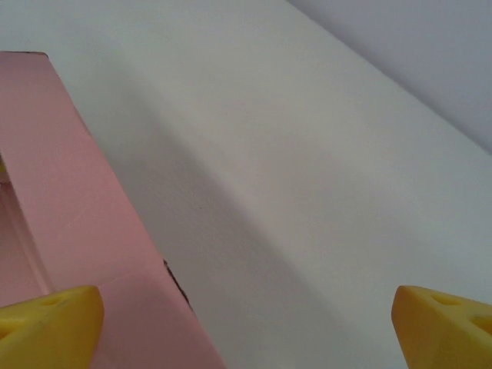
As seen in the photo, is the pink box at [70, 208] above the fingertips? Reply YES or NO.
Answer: YES
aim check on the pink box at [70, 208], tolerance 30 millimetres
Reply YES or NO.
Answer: NO
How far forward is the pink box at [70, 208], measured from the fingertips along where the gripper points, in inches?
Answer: ~1.6 inches
